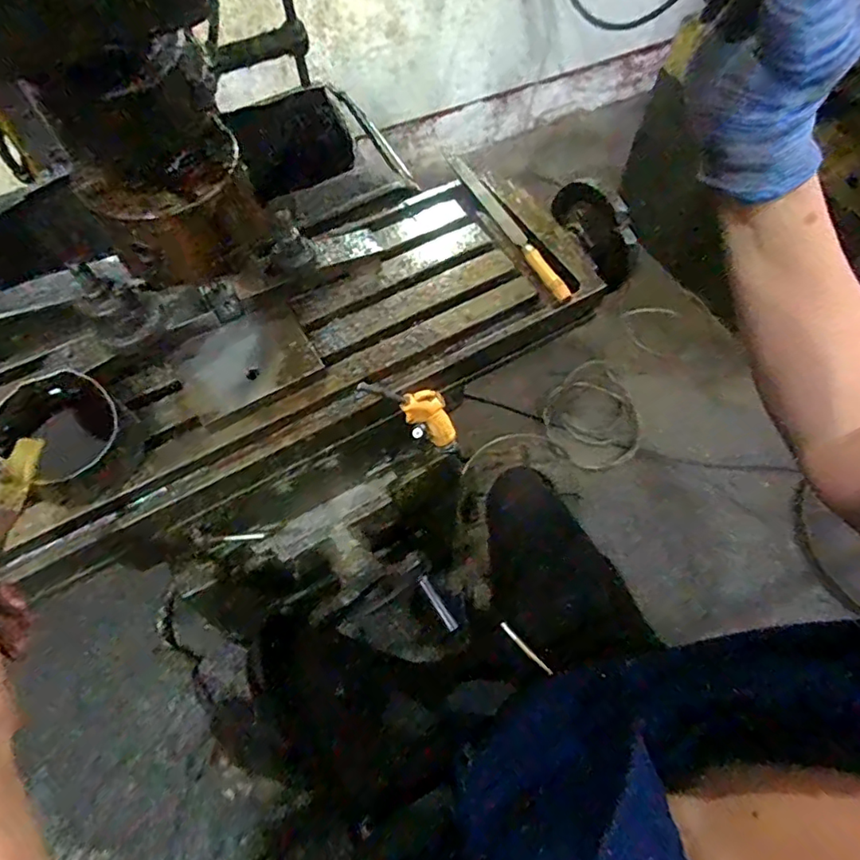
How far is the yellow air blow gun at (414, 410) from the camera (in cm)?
60.2
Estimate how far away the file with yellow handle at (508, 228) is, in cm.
65.2
